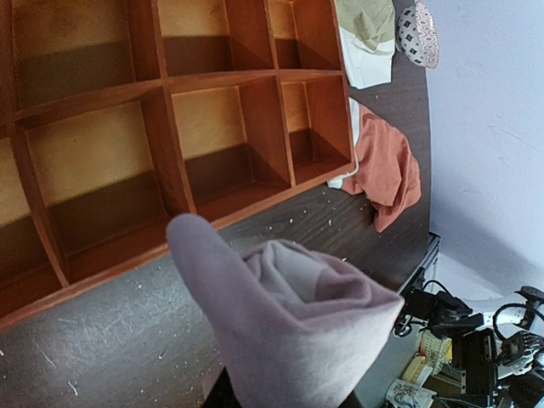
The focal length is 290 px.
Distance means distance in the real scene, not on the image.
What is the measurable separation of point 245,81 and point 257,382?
0.622 feet

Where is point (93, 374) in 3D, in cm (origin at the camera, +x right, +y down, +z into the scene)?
(-14.9, 13.0, 17.0)

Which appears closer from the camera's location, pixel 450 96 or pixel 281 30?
pixel 281 30

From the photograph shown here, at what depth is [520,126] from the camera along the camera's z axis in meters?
0.455

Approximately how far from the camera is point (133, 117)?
16.6 centimetres

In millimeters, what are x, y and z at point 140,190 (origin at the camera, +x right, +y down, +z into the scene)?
(-95, -15, 179)

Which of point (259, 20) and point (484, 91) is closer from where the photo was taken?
point (259, 20)

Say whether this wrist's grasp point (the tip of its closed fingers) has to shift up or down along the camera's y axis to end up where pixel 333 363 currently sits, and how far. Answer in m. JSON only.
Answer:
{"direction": "up", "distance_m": 0.017}

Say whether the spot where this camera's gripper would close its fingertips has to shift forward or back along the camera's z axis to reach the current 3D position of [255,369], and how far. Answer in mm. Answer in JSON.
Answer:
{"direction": "back", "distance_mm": 34}

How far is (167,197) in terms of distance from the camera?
0.597 feet

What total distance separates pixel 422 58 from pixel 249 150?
1.084 feet

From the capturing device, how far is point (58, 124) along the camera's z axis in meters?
0.134

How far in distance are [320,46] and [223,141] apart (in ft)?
0.431

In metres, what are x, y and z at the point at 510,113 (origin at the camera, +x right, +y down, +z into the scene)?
(0.506, -0.217, 0.463)

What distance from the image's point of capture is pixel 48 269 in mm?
131

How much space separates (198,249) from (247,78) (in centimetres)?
15.2

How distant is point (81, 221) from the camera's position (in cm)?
15.2

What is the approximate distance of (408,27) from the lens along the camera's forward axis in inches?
13.22

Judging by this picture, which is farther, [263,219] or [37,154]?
[263,219]

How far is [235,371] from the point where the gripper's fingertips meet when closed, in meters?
0.036

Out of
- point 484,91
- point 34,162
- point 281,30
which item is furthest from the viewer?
point 484,91

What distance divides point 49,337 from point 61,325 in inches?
0.58

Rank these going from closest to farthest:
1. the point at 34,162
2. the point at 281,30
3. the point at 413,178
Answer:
the point at 34,162, the point at 281,30, the point at 413,178

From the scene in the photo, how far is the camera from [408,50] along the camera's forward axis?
0.365 metres

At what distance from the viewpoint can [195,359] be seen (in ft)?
0.771

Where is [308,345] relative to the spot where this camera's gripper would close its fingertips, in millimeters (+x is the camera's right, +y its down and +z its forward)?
(5, -24, -37)

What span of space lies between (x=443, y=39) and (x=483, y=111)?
0.189 meters
